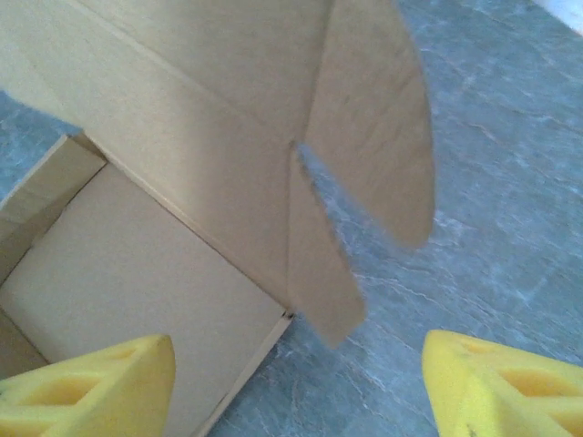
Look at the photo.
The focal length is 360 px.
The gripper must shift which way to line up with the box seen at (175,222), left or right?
left
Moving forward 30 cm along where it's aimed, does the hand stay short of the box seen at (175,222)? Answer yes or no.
no
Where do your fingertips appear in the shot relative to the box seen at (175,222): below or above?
below
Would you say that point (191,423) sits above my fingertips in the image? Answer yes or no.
no
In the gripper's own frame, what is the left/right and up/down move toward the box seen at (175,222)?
left: 9.4 cm, then down: 5.5 cm
